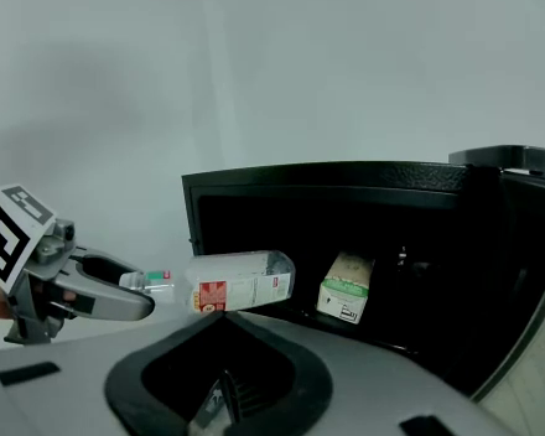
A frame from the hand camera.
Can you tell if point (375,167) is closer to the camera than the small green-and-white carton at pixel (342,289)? Yes
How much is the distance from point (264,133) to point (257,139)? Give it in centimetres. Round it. Around 3 cm
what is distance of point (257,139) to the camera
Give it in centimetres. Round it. Around 58 cm
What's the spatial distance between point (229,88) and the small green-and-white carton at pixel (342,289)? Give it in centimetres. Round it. Around 67 cm
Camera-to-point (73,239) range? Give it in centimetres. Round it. Around 13 cm
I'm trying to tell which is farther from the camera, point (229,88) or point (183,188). Point (229,88)
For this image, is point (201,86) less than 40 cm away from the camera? No
